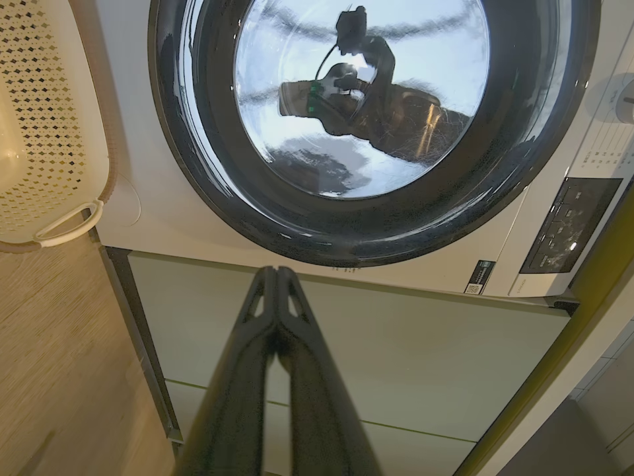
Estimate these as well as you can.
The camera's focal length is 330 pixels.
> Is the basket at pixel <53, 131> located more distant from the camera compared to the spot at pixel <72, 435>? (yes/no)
no
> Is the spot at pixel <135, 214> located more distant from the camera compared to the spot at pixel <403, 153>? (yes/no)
yes
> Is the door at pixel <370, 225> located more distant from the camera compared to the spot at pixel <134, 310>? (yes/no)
no
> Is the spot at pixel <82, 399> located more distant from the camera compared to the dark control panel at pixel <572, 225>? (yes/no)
yes
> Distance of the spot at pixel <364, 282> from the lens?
approximately 21.6 inches
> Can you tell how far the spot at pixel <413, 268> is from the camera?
approximately 20.3 inches
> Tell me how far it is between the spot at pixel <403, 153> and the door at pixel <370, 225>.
approximately 4.1 inches
